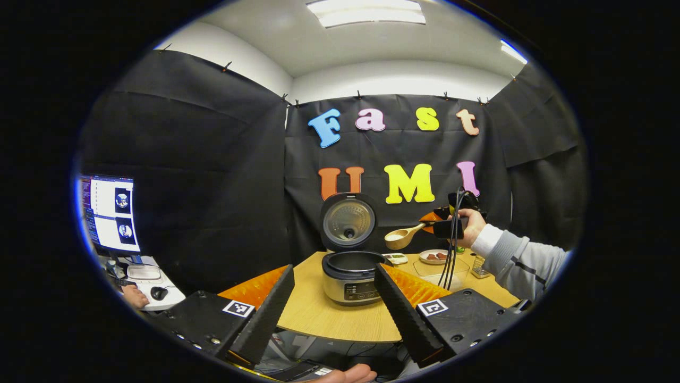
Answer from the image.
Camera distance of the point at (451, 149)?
approximately 0.987 m
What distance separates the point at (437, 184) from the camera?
approximately 1.018 m
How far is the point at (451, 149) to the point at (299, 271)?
approximately 1.300 m
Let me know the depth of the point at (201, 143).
approximately 0.597 m
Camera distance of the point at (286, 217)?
approximately 1.179 m
